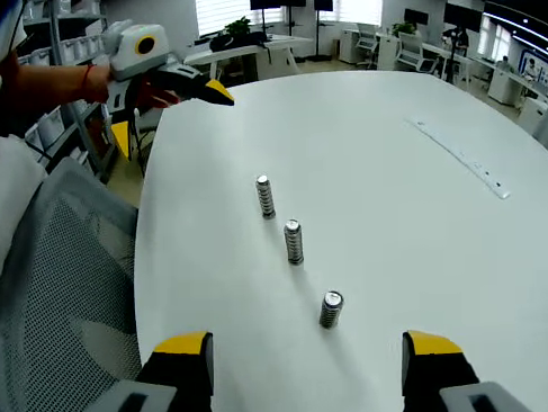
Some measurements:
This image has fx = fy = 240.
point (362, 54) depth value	147.4 in.
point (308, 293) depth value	8.8 in.
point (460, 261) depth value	8.4 in.
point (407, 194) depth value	12.0 in.
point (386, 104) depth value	21.5 in.
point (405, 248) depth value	9.6 in.
